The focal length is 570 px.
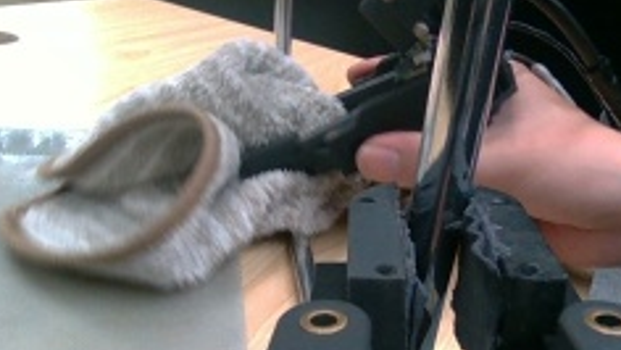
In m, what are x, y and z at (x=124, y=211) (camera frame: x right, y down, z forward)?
(-0.083, 0.017, 0.268)

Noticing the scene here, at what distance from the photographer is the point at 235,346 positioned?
22.3 centimetres

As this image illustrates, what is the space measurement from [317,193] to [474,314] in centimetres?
20.5

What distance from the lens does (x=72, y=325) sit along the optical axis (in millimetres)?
226

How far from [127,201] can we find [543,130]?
0.622ft

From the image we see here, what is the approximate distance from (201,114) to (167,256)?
6.6cm

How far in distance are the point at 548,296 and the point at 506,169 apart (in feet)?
0.57

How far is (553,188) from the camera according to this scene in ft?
0.78

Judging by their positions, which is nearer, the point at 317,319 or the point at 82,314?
the point at 317,319

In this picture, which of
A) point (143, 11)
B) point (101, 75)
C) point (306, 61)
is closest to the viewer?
point (101, 75)

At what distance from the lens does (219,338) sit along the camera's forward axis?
226 millimetres

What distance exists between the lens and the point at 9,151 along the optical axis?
1.134 feet

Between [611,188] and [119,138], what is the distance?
0.22 meters

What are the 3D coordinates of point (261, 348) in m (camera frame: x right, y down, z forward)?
(-0.019, 0.069, 0.223)

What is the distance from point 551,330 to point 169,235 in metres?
0.20

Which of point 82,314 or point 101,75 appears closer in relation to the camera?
point 82,314

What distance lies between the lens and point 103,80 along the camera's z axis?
469 millimetres

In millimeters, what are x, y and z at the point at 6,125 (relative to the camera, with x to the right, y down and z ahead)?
(-185, -29, 376)

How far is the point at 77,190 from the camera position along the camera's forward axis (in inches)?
11.13

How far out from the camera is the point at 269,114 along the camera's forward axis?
0.939 ft

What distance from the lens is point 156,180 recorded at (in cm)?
27.4

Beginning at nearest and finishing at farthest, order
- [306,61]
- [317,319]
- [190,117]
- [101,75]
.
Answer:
[317,319], [190,117], [101,75], [306,61]

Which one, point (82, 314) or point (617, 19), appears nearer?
point (82, 314)
